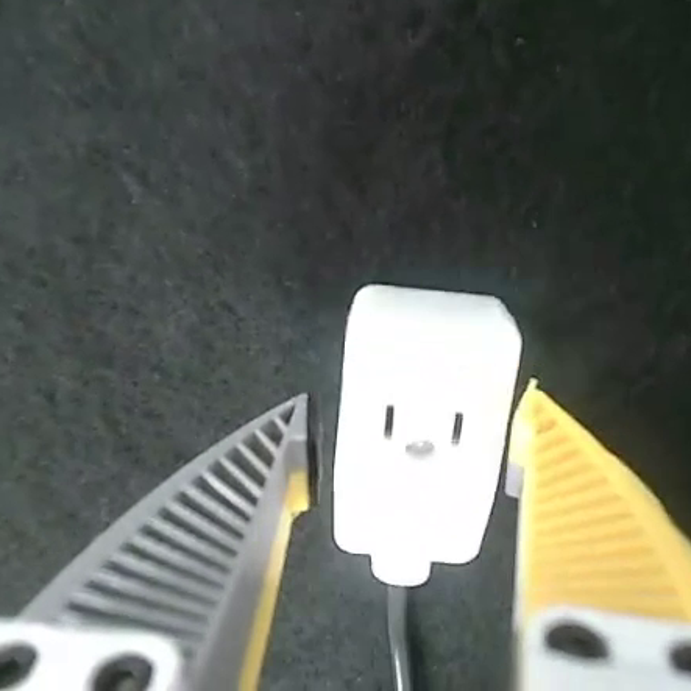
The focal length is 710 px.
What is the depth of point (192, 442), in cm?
15.5
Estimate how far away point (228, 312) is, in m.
0.147
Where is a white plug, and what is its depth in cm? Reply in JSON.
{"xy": [429, 367], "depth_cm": 11.8}
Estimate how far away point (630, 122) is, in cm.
13.2
